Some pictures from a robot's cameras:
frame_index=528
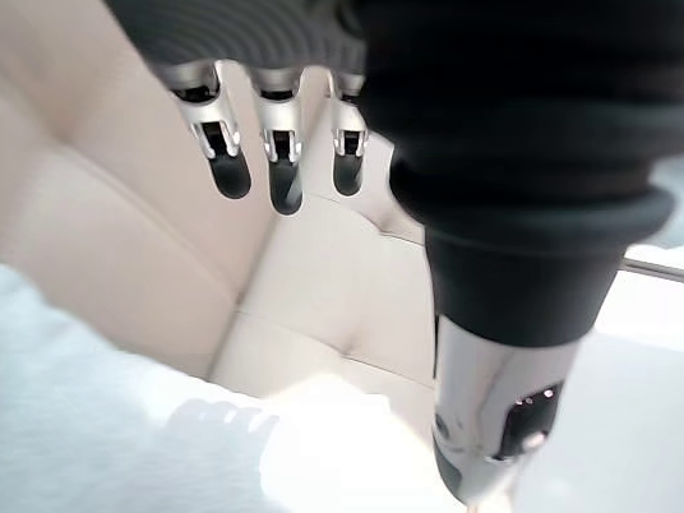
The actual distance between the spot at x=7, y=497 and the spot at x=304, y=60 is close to 24.5 cm.
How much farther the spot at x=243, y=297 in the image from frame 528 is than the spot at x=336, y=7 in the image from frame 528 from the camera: 43.8 cm.
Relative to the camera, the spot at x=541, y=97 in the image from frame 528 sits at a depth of 5.6 cm.
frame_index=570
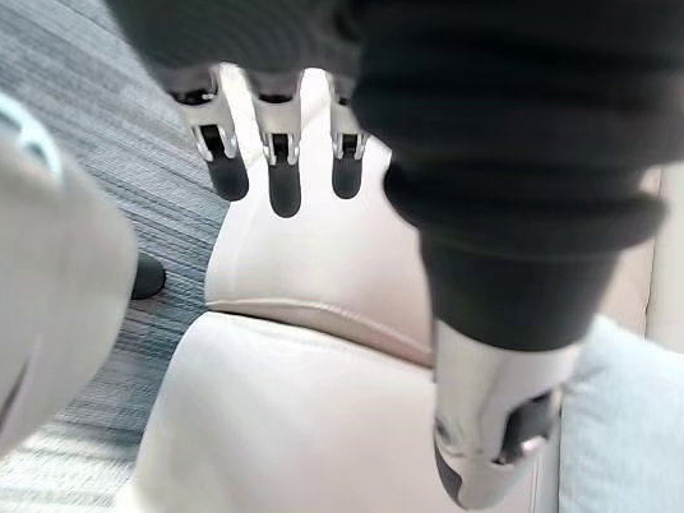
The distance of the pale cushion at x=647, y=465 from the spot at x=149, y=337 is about 58.7 cm.
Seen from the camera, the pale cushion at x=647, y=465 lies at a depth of 30.5 cm.
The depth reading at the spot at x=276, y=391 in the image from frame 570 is 25.2 cm.
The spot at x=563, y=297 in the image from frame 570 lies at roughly 6.7 cm from the camera.
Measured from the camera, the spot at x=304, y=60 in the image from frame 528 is 8.2 cm away.
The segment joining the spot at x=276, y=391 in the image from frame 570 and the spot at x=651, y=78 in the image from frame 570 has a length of 24.5 cm.
